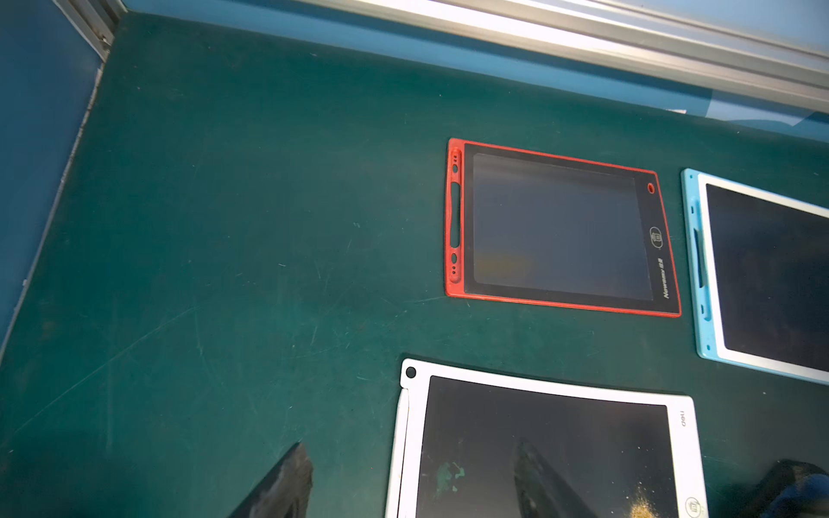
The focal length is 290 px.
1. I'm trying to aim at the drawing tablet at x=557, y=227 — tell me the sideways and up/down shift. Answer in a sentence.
I'd say 0.138 m to the right and 0.007 m up.
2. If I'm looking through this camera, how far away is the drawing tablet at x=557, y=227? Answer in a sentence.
Its depth is about 0.270 m.
